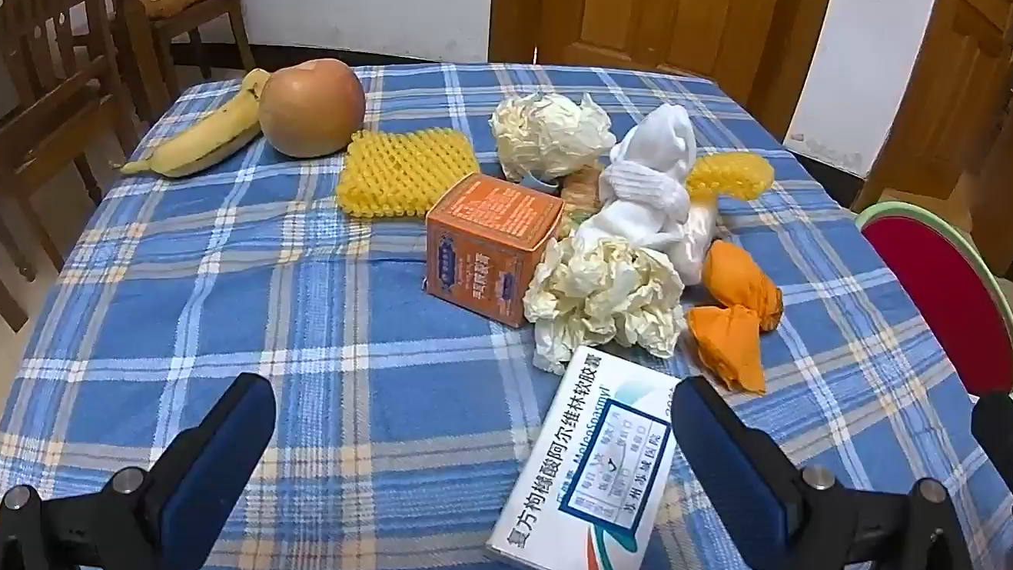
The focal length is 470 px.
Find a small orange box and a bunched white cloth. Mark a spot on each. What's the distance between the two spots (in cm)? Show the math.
Small orange box: at (490, 249), depth ≈ 18.6 cm
Bunched white cloth: at (652, 180), depth ≈ 19.9 cm
Offset across the image ≈ 7.9 cm
Depth offset = 19.9 − 18.6 = 1.3 cm
Straight-line distance = √(offset across the image² + depth offset²) = √(7.9² + 1.3²) = 8.0 cm
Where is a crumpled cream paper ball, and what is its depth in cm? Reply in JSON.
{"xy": [606, 299], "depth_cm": 17.2}
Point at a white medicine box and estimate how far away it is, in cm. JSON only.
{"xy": [582, 472], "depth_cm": 14.2}
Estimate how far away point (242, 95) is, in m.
0.30
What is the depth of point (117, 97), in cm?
78.6
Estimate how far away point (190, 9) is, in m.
1.23
